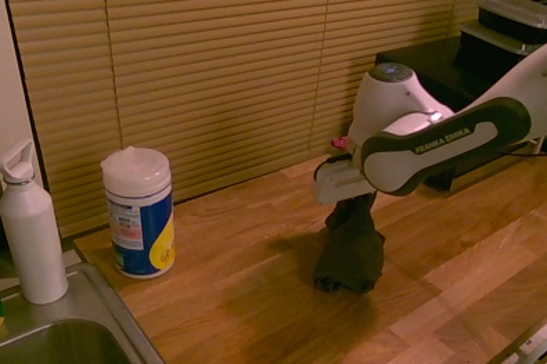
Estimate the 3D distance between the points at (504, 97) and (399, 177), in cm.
17.8
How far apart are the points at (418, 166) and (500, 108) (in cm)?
13.6
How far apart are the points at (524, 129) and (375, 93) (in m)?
0.243
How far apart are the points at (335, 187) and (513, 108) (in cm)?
36.9
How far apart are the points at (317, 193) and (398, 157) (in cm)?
22.6
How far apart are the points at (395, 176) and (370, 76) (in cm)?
16.8
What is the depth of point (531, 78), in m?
0.644
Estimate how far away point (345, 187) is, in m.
0.966
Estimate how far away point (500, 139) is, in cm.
66.6
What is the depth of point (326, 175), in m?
0.929
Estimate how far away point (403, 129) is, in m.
0.790
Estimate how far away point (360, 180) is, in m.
0.971
